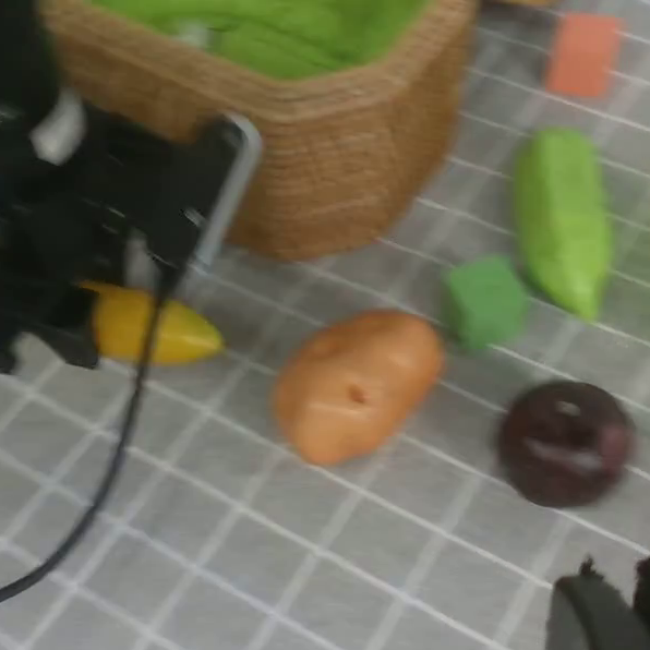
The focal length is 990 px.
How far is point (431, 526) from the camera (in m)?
0.50
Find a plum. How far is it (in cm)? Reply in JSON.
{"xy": [565, 443], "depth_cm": 45.9}
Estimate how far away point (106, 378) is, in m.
0.56
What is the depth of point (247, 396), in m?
0.55
